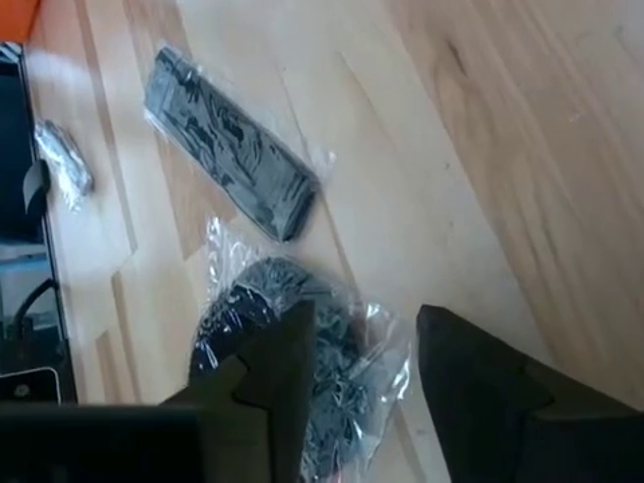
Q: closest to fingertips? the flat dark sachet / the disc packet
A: disc packet
